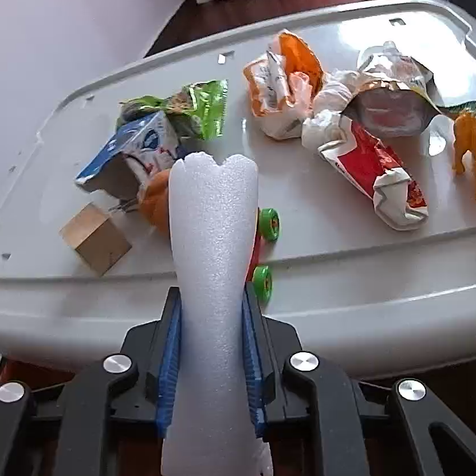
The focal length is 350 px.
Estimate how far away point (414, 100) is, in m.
0.191
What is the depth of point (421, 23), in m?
0.336
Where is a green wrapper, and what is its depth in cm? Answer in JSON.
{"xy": [204, 101], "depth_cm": 29.6}
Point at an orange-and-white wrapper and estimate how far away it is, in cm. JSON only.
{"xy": [281, 84], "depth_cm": 27.8}
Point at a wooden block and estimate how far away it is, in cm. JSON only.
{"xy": [98, 239], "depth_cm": 24.2}
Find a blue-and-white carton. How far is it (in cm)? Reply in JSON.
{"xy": [132, 153], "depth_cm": 24.8}
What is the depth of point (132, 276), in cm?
24.8
